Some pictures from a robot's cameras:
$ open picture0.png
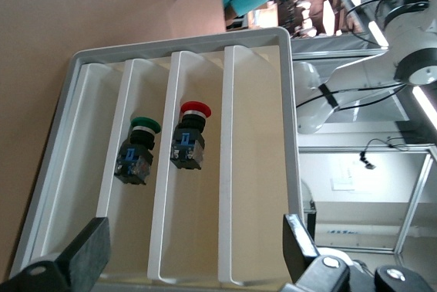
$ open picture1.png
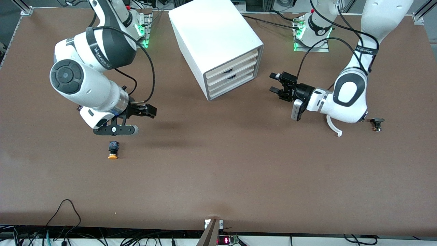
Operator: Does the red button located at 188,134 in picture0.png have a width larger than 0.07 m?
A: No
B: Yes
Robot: A
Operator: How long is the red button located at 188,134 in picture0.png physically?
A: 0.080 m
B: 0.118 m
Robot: A
